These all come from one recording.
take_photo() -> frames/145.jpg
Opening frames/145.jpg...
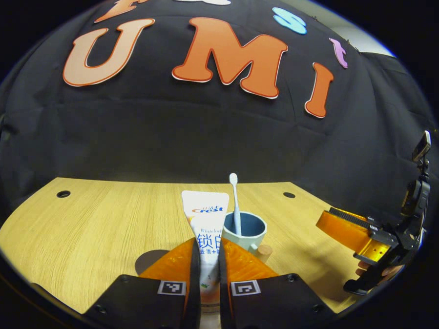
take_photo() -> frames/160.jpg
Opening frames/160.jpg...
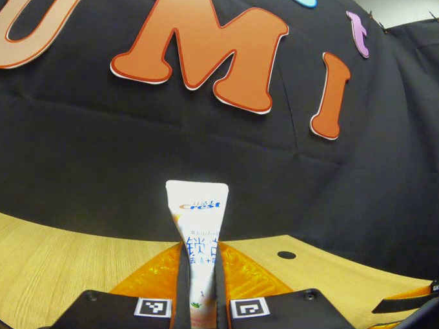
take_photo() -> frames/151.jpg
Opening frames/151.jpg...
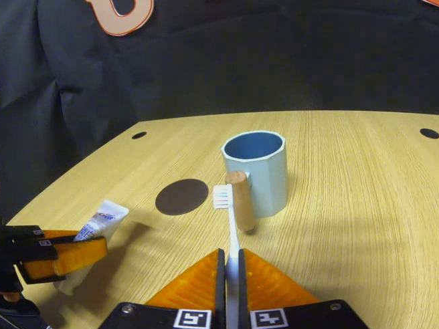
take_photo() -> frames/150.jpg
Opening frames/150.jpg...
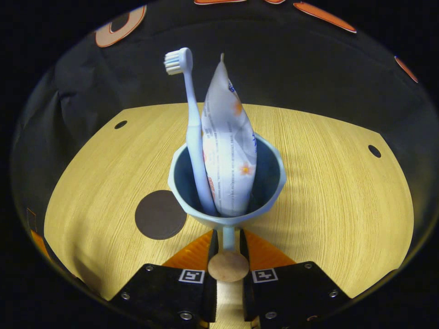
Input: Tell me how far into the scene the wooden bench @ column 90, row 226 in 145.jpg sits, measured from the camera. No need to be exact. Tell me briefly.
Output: 10 in from the camera.
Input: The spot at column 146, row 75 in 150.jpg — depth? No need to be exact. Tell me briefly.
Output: 15 in or so.
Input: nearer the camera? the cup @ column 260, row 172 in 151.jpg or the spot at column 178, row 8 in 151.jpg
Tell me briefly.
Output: the cup @ column 260, row 172 in 151.jpg
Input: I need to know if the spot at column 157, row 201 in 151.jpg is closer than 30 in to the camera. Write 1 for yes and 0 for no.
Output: 1
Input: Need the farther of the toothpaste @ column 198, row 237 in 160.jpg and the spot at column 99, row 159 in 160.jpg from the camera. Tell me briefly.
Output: My answer is the spot at column 99, row 159 in 160.jpg.
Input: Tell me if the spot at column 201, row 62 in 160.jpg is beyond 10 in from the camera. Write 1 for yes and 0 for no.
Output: 1
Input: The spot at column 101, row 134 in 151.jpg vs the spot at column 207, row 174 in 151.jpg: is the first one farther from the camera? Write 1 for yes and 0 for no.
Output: 1
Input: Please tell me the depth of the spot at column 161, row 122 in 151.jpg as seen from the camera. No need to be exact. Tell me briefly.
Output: Its depth is about 31 in.
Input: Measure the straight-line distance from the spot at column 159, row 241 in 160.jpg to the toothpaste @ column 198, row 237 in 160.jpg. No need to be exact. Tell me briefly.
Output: About 16 in, straight-line.
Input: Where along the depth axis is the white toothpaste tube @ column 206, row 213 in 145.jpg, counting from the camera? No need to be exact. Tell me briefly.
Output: I'd say 5 in.
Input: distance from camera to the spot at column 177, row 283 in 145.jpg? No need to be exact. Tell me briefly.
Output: Somewhere near 2 in.
